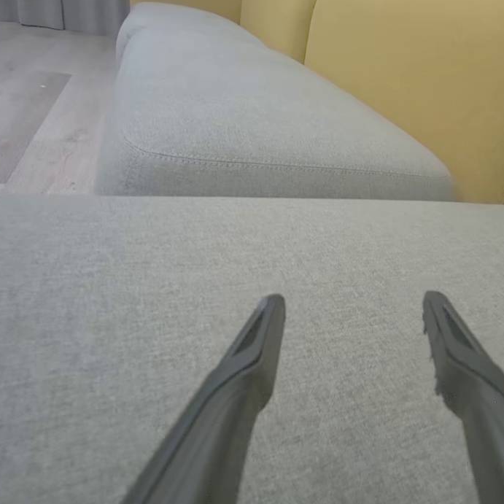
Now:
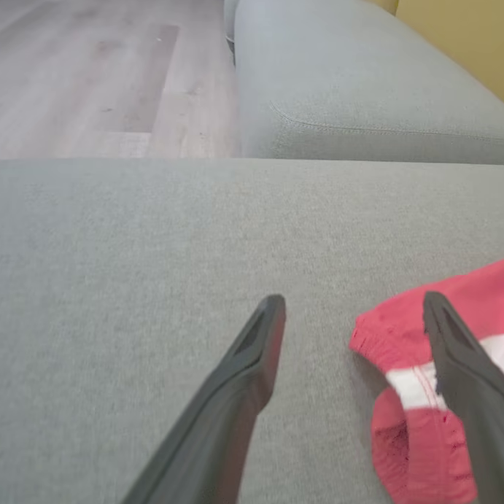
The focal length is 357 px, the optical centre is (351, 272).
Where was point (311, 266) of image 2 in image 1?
[7, 413]
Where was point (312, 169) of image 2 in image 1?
[125, 208]
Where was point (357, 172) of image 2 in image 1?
[204, 211]
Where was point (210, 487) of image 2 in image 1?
on the gripper
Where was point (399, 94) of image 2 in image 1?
[294, 125]
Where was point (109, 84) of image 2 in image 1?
out of view
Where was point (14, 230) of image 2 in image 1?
out of view
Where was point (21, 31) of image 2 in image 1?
out of view
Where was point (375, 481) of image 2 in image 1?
out of view
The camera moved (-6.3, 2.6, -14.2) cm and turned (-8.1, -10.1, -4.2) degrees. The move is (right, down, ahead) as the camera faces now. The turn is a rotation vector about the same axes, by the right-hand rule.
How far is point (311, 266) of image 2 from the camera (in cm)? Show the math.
Match in image 1: (7, 413)
Lens distortion: too large to triangulate
Estimated depth ≈ 27.7 cm
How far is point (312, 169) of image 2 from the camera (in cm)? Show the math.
Match in image 1: (125, 208)
Lens distortion: small
Corrected for the turn = (125, 208) rotated by (8.1, 10.1, 4.2) degrees = (205, 149)
Shift in x = 205 - 312 = -107 px
Pixels from centre = 205 - 351 = -146 px
Depth = (focal length * move right - pixels from centre * move ahead) / shift = (357 * (-6.3) - (-146) * (-14.2)) / (-107) = (-2249.1 - 2073.2) / (-107) = -4322.3 / (-107) = 40.4 cm
